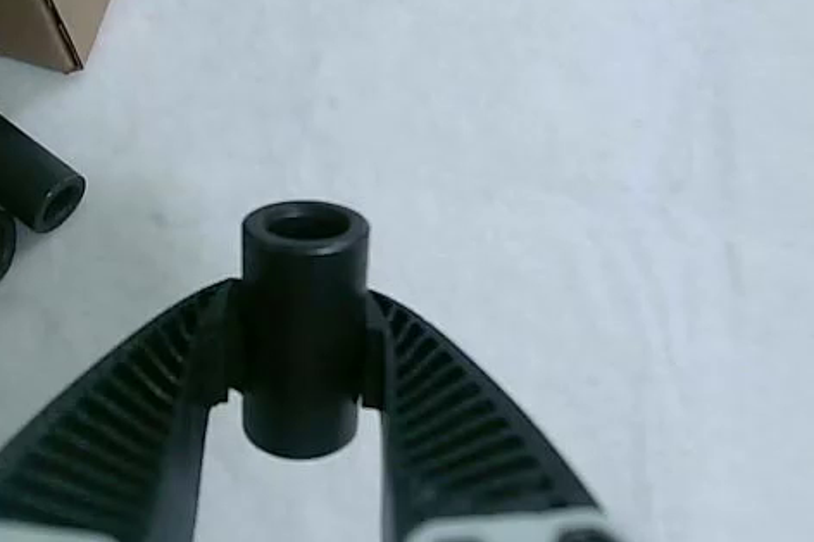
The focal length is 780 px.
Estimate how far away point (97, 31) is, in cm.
22.4
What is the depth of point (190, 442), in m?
0.10
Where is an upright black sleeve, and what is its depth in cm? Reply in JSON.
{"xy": [304, 301], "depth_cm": 12.1}
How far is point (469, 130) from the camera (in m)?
0.22
